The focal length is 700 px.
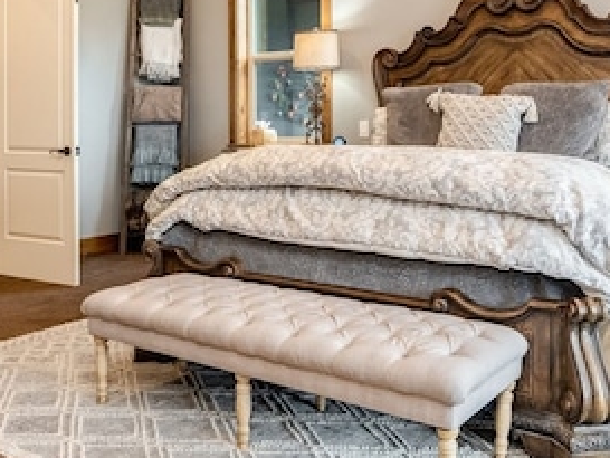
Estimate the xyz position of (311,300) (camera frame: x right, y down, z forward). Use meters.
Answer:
(0.03, 0.23, 2.51)

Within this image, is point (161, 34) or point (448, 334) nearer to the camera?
point (448, 334)

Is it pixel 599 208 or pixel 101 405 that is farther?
pixel 101 405

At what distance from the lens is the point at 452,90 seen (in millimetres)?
4066

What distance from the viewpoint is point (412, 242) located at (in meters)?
2.38

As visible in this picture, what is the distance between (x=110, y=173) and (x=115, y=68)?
2.93 ft

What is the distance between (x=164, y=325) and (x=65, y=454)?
1.55ft

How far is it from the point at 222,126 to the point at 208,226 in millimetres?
3204

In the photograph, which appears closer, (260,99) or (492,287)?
(492,287)

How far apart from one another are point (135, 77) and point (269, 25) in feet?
4.01

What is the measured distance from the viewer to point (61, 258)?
477 cm

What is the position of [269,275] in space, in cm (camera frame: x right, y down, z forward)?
(-14, 17, 282)

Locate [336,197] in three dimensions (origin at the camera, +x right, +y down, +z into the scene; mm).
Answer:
(120, -128, 2624)

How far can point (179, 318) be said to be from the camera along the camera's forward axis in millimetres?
2382

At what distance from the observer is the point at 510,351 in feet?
6.79

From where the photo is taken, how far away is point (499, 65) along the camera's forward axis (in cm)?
426

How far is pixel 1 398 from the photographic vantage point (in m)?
2.80

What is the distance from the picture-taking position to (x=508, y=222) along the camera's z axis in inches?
87.9

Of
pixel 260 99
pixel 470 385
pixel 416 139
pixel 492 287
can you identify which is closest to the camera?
pixel 470 385

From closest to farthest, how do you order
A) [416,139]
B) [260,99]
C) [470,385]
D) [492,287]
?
[470,385] < [492,287] < [416,139] < [260,99]

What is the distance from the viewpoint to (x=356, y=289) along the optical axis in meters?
2.58

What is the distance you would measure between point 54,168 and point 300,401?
2.83 meters

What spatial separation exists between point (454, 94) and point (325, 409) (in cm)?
198
